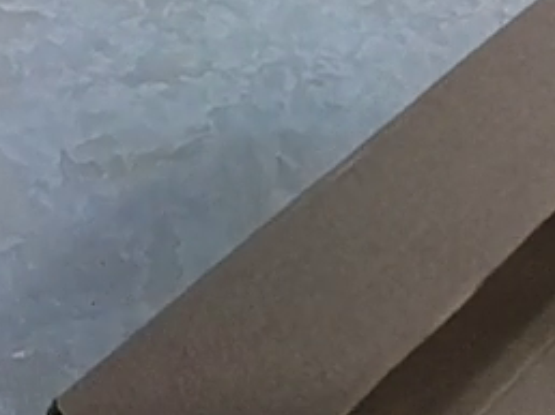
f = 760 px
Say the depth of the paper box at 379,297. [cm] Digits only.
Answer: 16.1
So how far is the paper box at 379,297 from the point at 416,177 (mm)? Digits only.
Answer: 32
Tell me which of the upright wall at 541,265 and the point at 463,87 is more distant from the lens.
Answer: upright wall at 541,265
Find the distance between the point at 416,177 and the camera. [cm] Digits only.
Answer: 17.5
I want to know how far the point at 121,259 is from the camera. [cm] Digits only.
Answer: 33.7
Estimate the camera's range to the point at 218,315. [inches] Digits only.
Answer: 6.5
